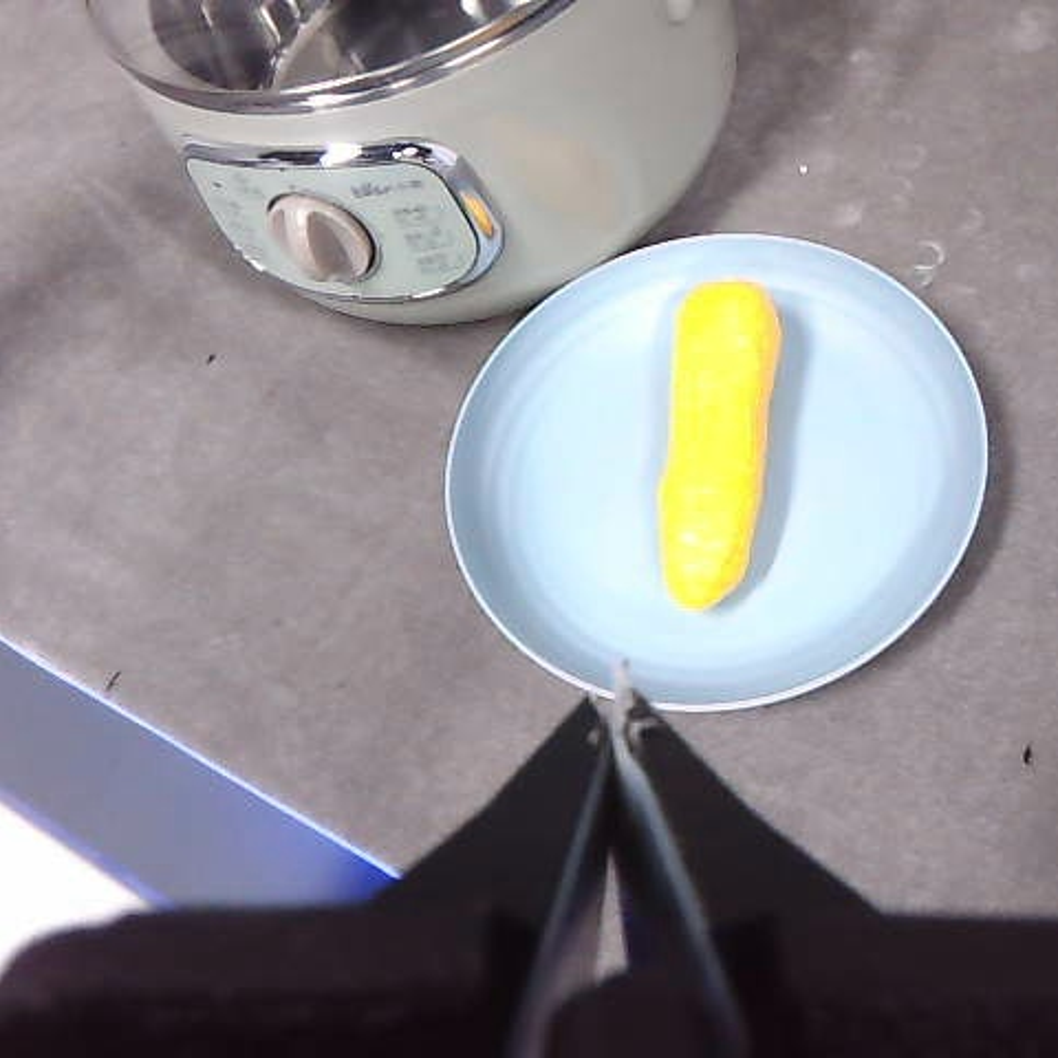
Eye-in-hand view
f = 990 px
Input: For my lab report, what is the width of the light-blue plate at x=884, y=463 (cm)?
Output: about 20.2 cm
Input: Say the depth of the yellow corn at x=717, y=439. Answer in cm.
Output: about 35.5 cm
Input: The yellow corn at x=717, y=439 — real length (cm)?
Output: about 12.8 cm
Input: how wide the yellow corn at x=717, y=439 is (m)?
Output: about 0.035 m
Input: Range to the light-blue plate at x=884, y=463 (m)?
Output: about 0.372 m
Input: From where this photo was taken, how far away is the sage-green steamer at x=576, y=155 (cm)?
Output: about 37.0 cm
